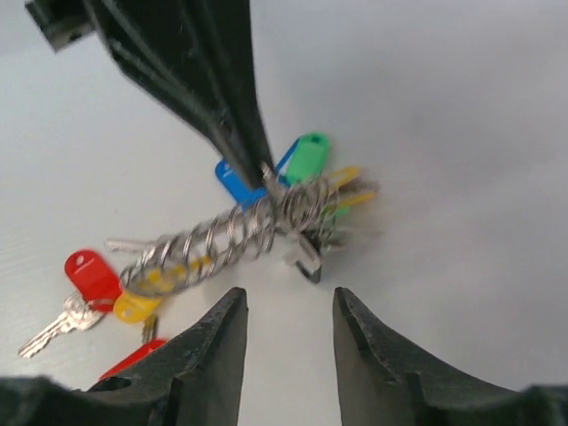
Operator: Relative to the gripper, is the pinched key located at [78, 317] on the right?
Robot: No
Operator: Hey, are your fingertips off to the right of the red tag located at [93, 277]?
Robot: Yes
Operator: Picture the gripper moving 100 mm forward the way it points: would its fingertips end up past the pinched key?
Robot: Yes
